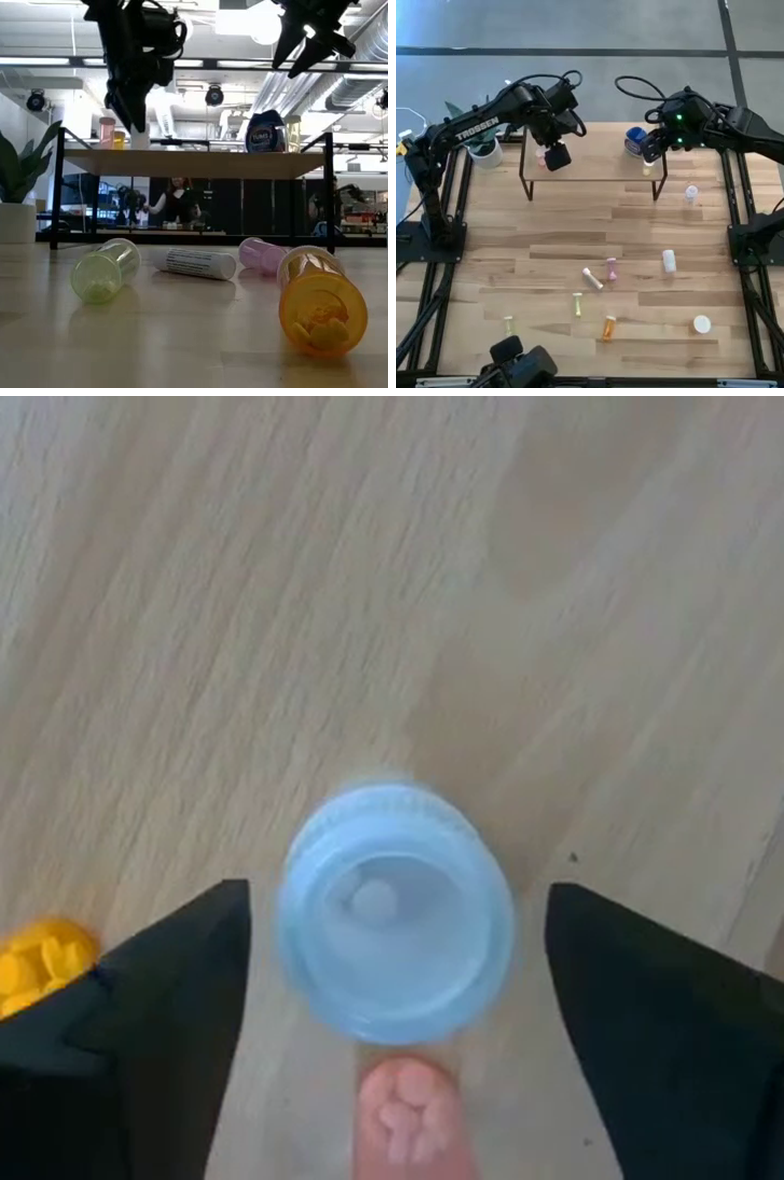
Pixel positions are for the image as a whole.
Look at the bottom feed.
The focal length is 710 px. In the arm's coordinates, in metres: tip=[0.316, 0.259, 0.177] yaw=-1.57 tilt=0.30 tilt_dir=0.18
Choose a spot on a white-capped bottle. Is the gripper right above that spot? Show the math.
White-capped bottle: pixel (393, 915)
Spot straight below the gripper: (414, 916)
Error right in the image ≈ -0.003 m
Error up in the image ≈ 0.005 m
Image right, in the arm's axes = (cos(yaw), sin(yaw)) = (cos(-1.57), sin(-1.57)) = (0.001, -1.000)
Image up, in the arm's axes = (-sin(yaw), cos(yaw)) = (1.000, 0.001)
Move = error right · image right + error up · image up = -0.003 · (0.001, -1.000) + 0.005 · (1.000, 0.001) = (0.005, 0.003) m
Target = tip + move = (0.316, 0.259) + (0.005, 0.003) = (0.321, 0.262) m
Length of the move = √(0.005² + 0.003²) = 0.006 m
Lined up (within 0.02 m)? 0.006 < 0.02, so yes
